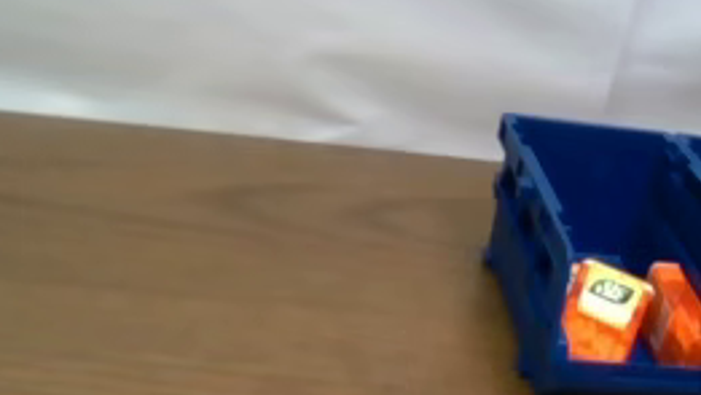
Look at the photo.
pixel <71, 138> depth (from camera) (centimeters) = 58
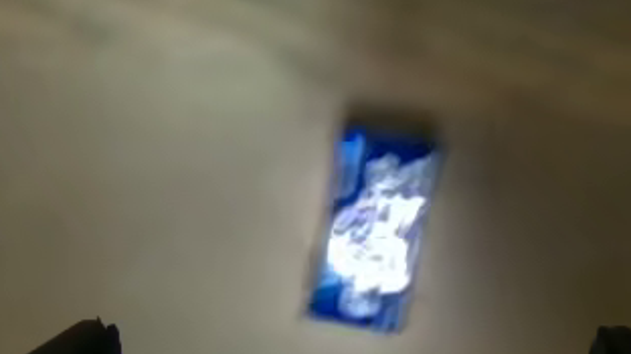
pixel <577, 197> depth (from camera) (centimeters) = 26
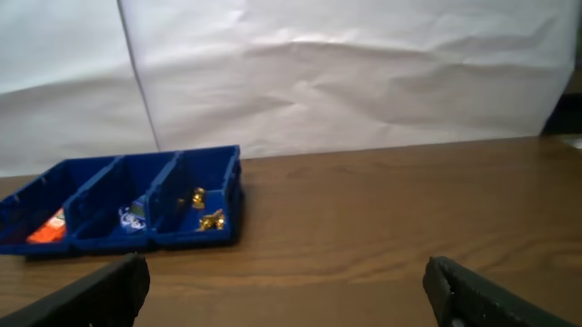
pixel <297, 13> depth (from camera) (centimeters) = 50
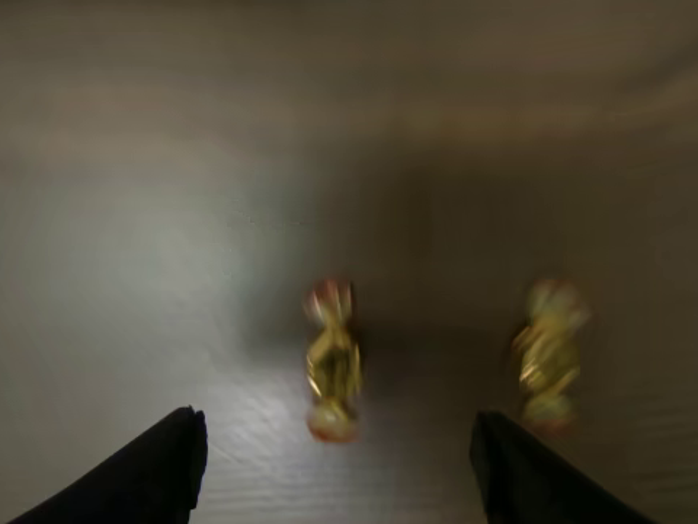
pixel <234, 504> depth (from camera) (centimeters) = 18
